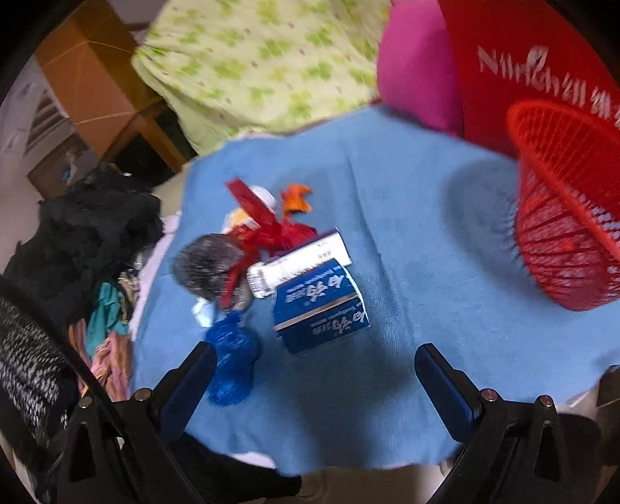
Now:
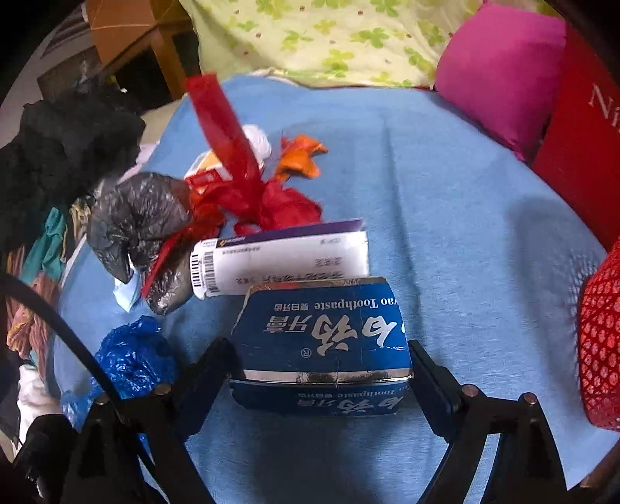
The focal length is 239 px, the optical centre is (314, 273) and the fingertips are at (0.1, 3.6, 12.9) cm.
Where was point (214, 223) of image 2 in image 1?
[255, 255]
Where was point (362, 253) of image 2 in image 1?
[341, 245]
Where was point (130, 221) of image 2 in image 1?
[203, 266]
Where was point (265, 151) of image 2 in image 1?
[272, 202]
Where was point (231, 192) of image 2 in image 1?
[260, 234]
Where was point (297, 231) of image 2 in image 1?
[304, 245]
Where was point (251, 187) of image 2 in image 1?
[273, 228]
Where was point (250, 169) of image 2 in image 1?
[269, 218]
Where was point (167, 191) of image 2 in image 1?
[226, 242]
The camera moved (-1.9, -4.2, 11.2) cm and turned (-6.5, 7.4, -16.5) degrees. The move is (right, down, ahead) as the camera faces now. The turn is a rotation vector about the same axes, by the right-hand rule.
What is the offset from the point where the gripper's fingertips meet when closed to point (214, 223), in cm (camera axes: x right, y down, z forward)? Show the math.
In image 1: (255, 255)
Lens distortion: too large to triangulate
Depth ≈ 20.0 cm
Right of the camera ≈ -9.1 cm
Down from the camera ≈ -4.5 cm
Offset = (right, down, depth) - fingertips = (-9.1, -4.5, 20.0) - (0.1, 3.6, 12.9) = (-9.2, -8.1, 7.1) cm
Between the fingers? no
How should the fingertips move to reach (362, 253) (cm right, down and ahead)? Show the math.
In image 1: (341, 245)
Lens distortion: small
With the camera's turn undone = (341, 245) rotated by (6.5, -7.4, 16.5) degrees = (321, 222)
Disparity in x = 321 - 362 = -41 px
Pixels from centre = 321 - 314 = 7 px
Depth = (focal length · move right - pixels from centre · move ahead) / disparity = (239 · (-1.9) - 7 · 11.2) / (-41) = (-454.1 - 78.4) / (-41) = -532.5 / (-41) = 13.0 cm
Right of the camera = (x - centre x) · depth / focal length = (362 - 314) · 13.0 / 239 = 2.6 cm
Down from the camera = (y - centre y) · depth / focal length = (253 - 273) · 13.0 / 239 = -1.1 cm
Offset = (right, down, depth) - fingertips = (2.6, -1.1, 13.0) - (0.1, 3.6, 12.9) = (2.5, -4.7, 0.1) cm
Between the fingers? no
